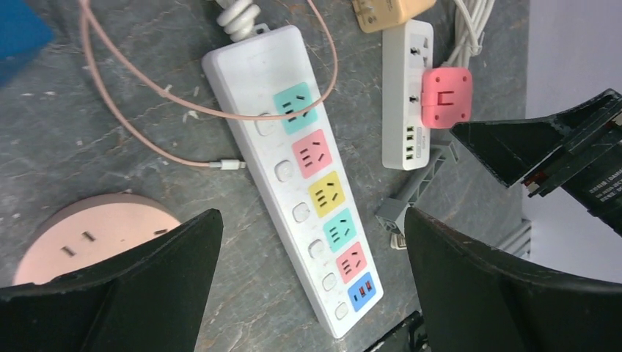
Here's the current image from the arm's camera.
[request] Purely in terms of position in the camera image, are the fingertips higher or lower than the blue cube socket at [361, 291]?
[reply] Higher
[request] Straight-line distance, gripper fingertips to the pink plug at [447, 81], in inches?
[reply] 10.6
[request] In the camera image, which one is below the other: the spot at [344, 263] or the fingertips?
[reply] The spot at [344, 263]
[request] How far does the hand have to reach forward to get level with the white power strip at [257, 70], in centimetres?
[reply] 13.1
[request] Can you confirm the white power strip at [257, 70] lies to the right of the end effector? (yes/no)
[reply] No
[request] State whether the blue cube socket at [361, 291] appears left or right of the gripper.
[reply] right
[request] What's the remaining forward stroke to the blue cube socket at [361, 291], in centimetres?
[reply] 4.1
